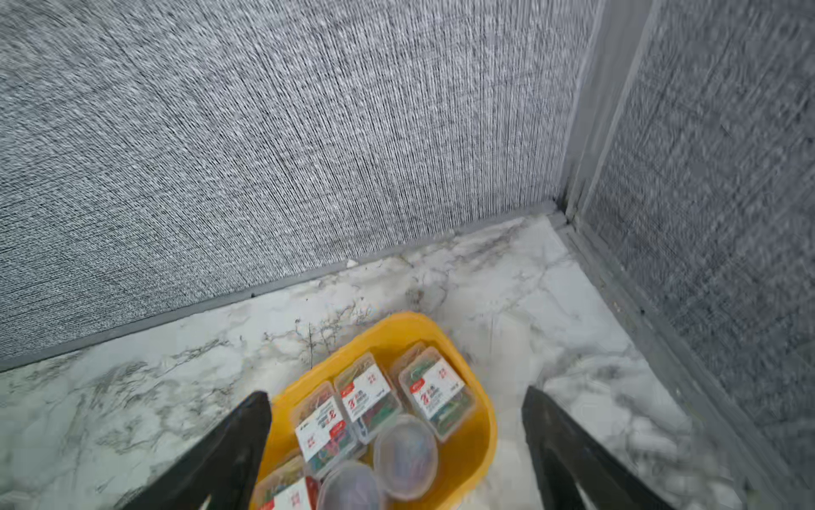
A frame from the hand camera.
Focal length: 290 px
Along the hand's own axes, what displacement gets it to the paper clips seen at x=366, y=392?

Left 3.5 centimeters / down 17.7 centimeters / forward 14.5 centimeters.

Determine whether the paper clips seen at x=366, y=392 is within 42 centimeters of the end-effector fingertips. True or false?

True.

